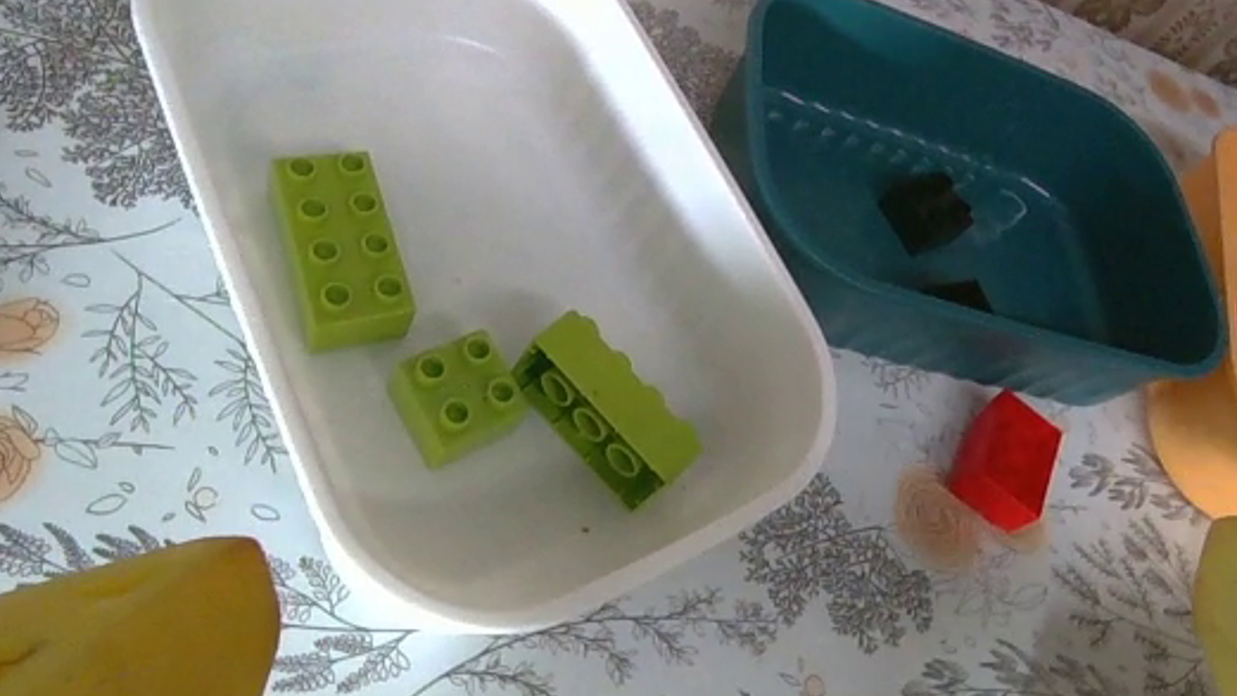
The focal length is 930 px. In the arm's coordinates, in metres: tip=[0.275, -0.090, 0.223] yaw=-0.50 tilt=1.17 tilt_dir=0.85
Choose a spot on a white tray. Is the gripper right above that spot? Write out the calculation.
White tray: pixel (803, 378)
Going straight down, the gripper lands: below the picture
Error right in the picture ~ 0.101 m
Error up in the picture ~ 0.120 m
Picture right, in the arm's axes = (cos(yaw), sin(yaw)) = (cos(-0.50), sin(-0.50)) = (0.878, -0.479)
Picture up, in the arm's axes = (-sin(yaw), cos(yaw)) = (0.479, 0.878)
Move = error right * picture right + error up * picture up = 0.101 * (0.878, -0.479) + 0.120 * (0.479, 0.878) = (0.146, 0.057) m
New position = tip + move = (0.275, -0.090) + (0.146, 0.057) = (0.421, -0.033) m
Length of the move = sqrt(0.146**2 + 0.057**2) = 0.157 m
Lined up (within 0.02 m)? 0.157 >= 0.02, so no
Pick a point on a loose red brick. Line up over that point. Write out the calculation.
Loose red brick: pixel (1005, 457)
Going straight down, the gripper lands: below the picture
Error right in the picture ~ 0.216 m
Error up in the picture ~ 0.130 m
Picture right, in the arm's axes = (cos(yaw), sin(yaw)) = (cos(-0.50), sin(-0.50)) = (0.878, -0.479)
Picture up, in the arm's axes = (-sin(yaw), cos(yaw)) = (0.479, 0.878)
Move = error right * picture right + error up * picture up = 0.216 * (0.878, -0.479) + 0.130 * (0.479, 0.878) = (0.252, 0.011) m
New position = tip + move = (0.275, -0.090) + (0.252, 0.011) = (0.527, -0.079) m
Length of the move = sqrt(0.252**2 + 0.011**2) = 0.252 m
Already lined up (within 0.02 m)? 0.252 >= 0.02, so no
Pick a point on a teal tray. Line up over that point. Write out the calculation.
Teal tray: pixel (993, 331)
Going straight down, the gripper lands: below the picture
Error right in the picture ~ 0.182 m
Error up in the picture ~ 0.157 m
Picture right, in the arm's axes = (cos(yaw), sin(yaw)) = (cos(-0.50), sin(-0.50)) = (0.878, -0.479)
Picture up, in the arm's axes = (-sin(yaw), cos(yaw)) = (0.479, 0.878)
Move = error right * picture right + error up * picture up = 0.182 * (0.878, -0.479) + 0.157 * (0.479, 0.878) = (0.235, 0.051) m
New position = tip + move = (0.275, -0.090) + (0.235, 0.051) = (0.510, -0.039) m
Length of the move = sqrt(0.235**2 + 0.051**2) = 0.240 m
Already lined up (within 0.02 m)? 0.240 >= 0.02, so no
